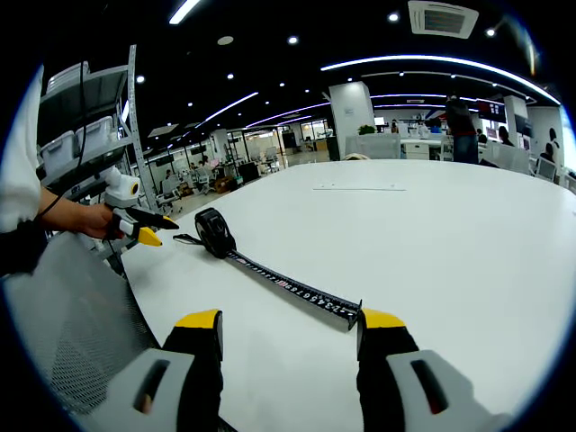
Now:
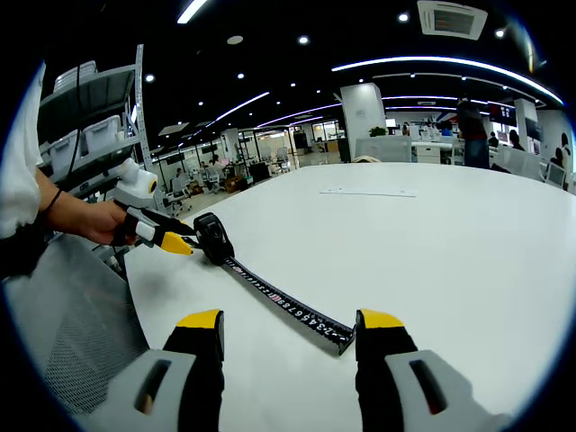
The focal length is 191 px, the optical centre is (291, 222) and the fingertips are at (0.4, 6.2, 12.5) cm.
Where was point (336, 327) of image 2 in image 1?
[343, 304]
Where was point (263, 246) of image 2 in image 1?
[263, 238]
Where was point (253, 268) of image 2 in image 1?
[256, 259]
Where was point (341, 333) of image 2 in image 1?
[349, 309]
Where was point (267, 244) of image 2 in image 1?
[267, 237]
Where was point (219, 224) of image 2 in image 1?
[221, 218]
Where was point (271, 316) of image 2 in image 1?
[277, 300]
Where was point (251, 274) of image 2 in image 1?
[255, 264]
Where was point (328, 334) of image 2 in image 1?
[336, 311]
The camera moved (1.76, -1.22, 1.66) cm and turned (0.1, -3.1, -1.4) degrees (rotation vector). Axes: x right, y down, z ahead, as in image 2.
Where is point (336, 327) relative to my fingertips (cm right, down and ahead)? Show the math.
In image 1: (343, 304)
Lens distortion: too large to triangulate
Estimated depth ≈ 15.4 cm
Right of the camera ≈ 4.1 cm
Down from the camera ≈ 9.6 cm
Offset = (right, down, depth) - fingertips = (4.1, 9.6, 15.4) - (0.4, 6.2, 12.5) = (3.7, 3.4, 2.9) cm
Between the fingers? no
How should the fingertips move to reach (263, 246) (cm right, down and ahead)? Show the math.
In image 1: (263, 238)
Lens distortion: small
Corrected for the turn = (263, 238) rotated by (-0.1, 3.1, 1.4) degrees = (273, 238)
Disparity in x = 273 - 263 = 10 px
Pixels from centre = 273 - 291 = -18 px
Depth = (focal length × move right - pixels from centre × move ahead) / disparity = (191 × 1.76 - (-18) × 1.66) / 10 = (336.16 - (-29.88)) / 10 = 366.04 / 10 = 36.6 cm
Right of the camera = (x - centre x) × depth / focal length = (263 - 291) × 36.6 / 191 = -5.4 cm
Down from the camera = (y - centre y) × depth / focal length = (246 - 222) × 36.6 / 191 = 4.6 cm
Offset = (right, down, depth) - fingertips = (-5.4, 4.6, 36.6) - (0.4, 6.2, 12.5) = (-5.8, -1.6, 24.1) cm
Between the fingers? no
